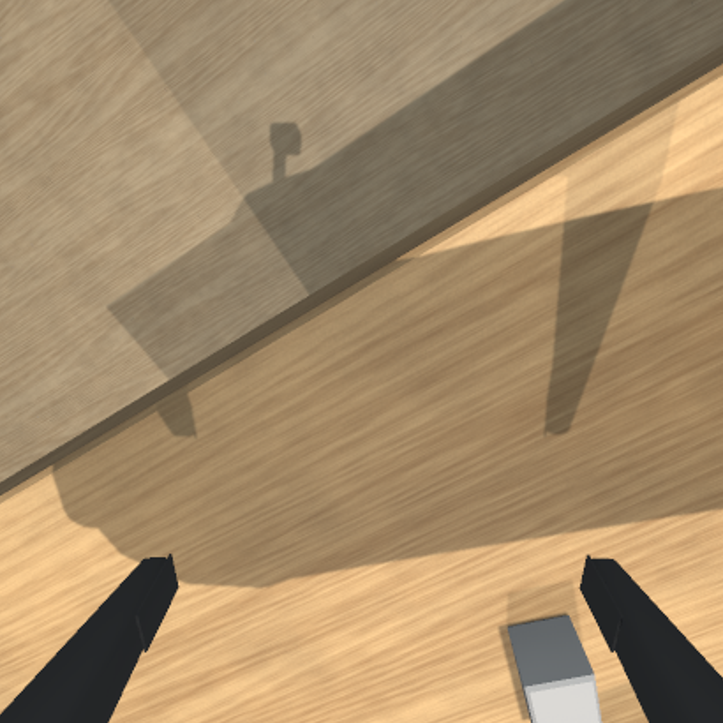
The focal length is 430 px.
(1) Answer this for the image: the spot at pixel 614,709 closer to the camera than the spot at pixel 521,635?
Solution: Nope.
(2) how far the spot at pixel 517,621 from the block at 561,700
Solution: 25 mm.
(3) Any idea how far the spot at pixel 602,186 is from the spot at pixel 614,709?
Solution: 216 mm.
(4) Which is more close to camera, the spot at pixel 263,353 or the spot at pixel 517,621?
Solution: The spot at pixel 263,353.
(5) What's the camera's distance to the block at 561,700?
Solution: 150 mm.
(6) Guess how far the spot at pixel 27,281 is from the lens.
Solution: 917 mm.
